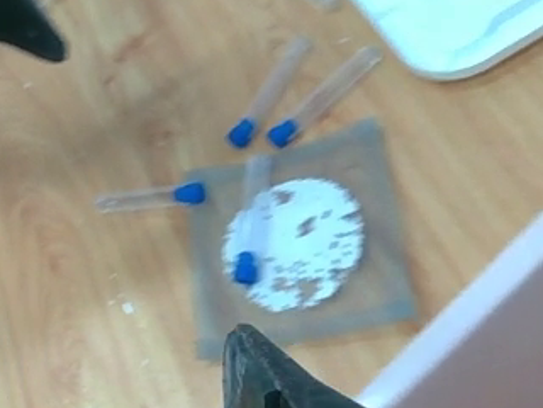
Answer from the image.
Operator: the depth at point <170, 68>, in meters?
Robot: 0.526
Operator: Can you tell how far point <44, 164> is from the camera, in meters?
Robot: 0.523
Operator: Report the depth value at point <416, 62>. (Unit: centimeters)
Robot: 45.1
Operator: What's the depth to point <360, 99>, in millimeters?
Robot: 464
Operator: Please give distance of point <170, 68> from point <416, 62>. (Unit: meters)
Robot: 0.173
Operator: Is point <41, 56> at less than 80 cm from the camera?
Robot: Yes
